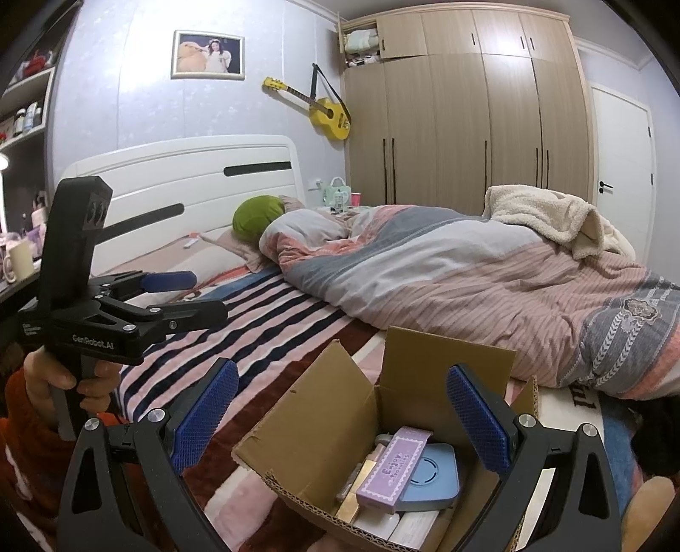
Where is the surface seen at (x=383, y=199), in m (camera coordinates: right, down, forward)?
(0.395, -0.797, 2.207)

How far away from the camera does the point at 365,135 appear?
2.030 m

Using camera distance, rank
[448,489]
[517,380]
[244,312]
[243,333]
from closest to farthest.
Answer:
[448,489], [517,380], [243,333], [244,312]

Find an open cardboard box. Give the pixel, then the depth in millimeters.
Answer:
(323,407), 216 millimeters

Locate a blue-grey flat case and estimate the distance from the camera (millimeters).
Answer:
(433, 480), 200 millimeters

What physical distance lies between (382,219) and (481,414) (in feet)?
2.596

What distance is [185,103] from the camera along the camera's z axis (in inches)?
37.44

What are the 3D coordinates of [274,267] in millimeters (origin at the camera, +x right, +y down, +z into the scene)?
(-240, -82, 959)

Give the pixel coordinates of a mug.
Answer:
[19, 259]

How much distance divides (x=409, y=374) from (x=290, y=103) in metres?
1.991

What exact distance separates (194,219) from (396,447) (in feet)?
4.157

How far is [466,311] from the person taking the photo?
0.423 meters

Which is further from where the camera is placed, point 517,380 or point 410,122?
point 410,122

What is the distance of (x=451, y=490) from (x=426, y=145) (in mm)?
2166

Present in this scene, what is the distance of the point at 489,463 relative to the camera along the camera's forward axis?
0.065 m

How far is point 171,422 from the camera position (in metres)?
0.065

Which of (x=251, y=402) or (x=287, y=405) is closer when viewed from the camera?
(x=287, y=405)

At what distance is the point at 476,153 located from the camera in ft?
5.170

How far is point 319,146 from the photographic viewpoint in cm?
192.4

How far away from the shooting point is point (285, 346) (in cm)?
51.8
